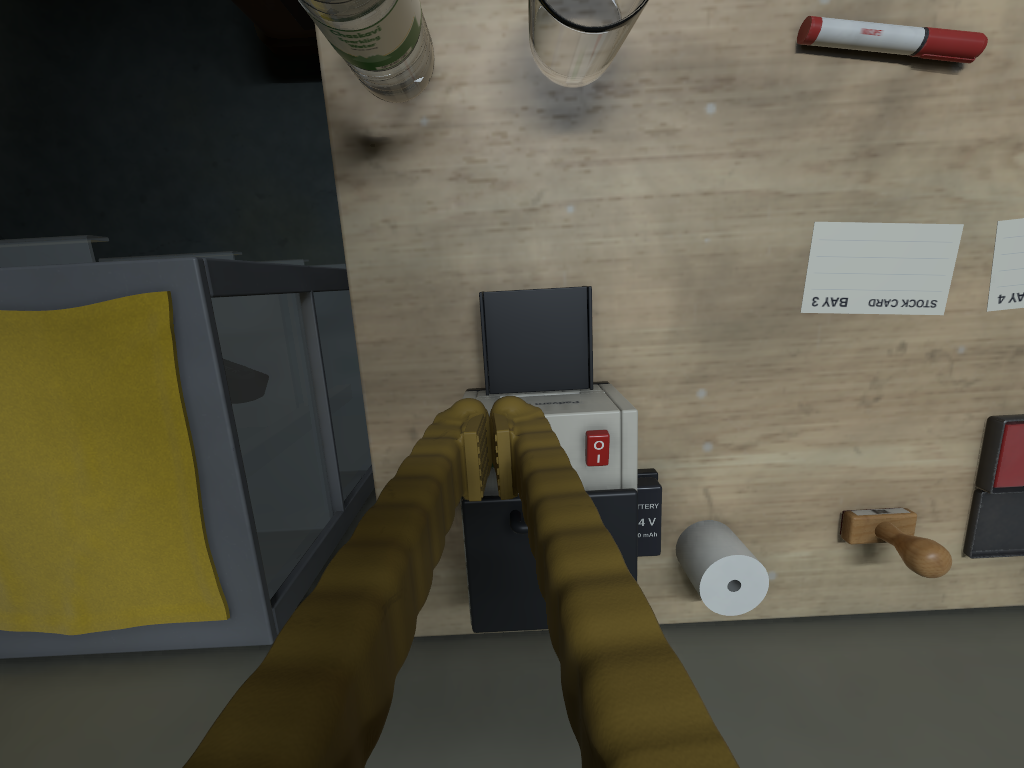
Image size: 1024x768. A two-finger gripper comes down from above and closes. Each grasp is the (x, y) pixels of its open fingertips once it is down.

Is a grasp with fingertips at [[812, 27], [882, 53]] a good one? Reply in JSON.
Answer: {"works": false, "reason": "too_narrow"}

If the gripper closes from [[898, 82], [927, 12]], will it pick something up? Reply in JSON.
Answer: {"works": true}

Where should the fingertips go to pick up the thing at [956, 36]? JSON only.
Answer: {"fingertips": [[877, 71], [890, 15]]}

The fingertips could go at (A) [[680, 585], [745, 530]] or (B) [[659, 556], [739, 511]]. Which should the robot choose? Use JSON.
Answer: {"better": "A", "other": "slips"}

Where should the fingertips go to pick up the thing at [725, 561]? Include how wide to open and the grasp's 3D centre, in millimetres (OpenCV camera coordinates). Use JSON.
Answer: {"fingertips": [[681, 588], [755, 539]], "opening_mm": 82, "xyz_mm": [192, 167, 423]}

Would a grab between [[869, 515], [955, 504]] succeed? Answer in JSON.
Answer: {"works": false, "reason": "misses"}

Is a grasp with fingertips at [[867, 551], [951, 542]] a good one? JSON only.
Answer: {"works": true}

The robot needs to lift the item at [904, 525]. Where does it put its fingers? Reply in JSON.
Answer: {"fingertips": [[871, 552], [947, 538]]}

